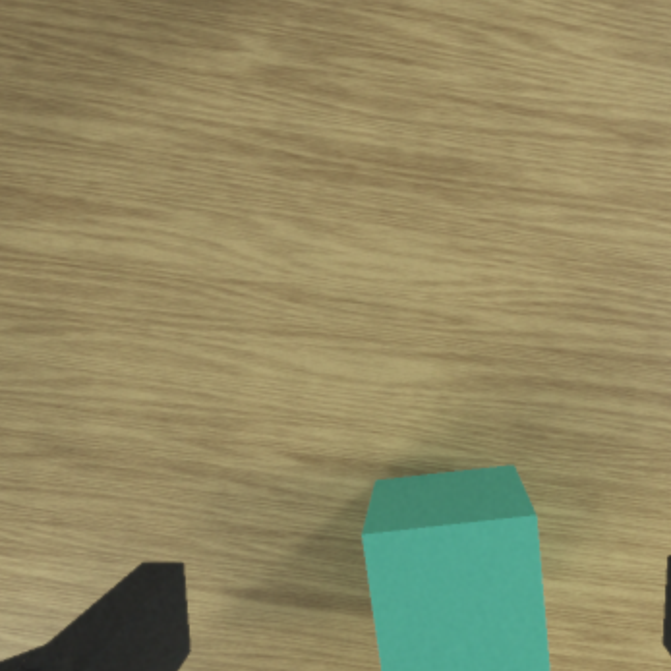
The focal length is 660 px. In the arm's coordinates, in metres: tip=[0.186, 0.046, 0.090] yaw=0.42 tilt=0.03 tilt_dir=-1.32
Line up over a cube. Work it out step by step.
Cube: at (455, 579)
Where the gripper would land: (427, 437)
Error right in the image ≈ 0.009 m
Error up in the image ≈ -0.037 m
Image right, in the arm's axes = (cos(yaw), sin(yaw)) = (cos(0.42), sin(0.42)) = (0.913, 0.408)
Image up, in the arm's axes = (-sin(yaw), cos(yaw)) = (-0.408, 0.913)
Move = error right × image right + error up × image up = 0.009 × (0.913, 0.408) + (-0.037) × (-0.408, 0.913) = (0.023, -0.030) m
New position = tip + move = (0.186, 0.046) + (0.023, -0.030) = (0.209, 0.016) m
Distance to move = √(0.023² + (-0.030)²) = 0.038 m
Lined up before the move (within 0.02 m)? 0.038 ≥ 0.02, so no
